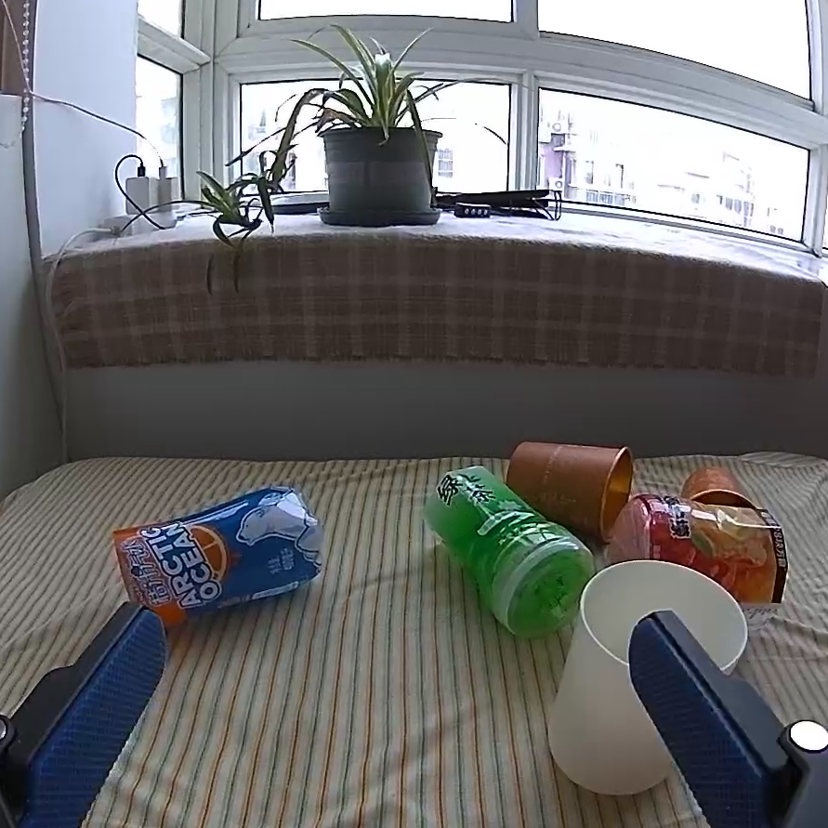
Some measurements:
1. If you kept only the pixel columns with index above width / 2, would the white cup still be visible? Format: JSON
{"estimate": "yes"}
2. Where, right or left, would the white cup be in a left-right mirrored copy of the picture? Format: JSON
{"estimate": "left"}
3. Rotating the picture 90 degrees counterclockwise, which would sit farther right, the green bottle located at (531, 570) or the white cup? Format: JSON
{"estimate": "the white cup"}
